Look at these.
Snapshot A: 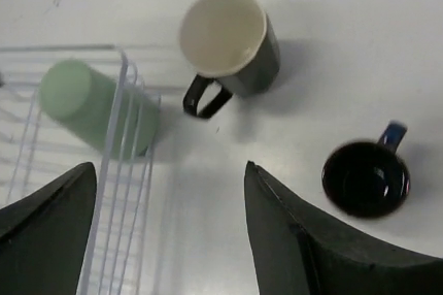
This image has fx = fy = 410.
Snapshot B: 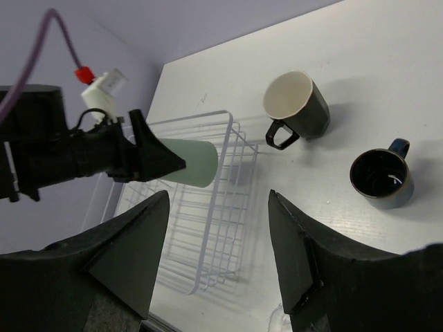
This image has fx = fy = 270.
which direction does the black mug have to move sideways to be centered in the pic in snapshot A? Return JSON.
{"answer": "left"}
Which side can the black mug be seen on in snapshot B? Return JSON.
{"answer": "right"}
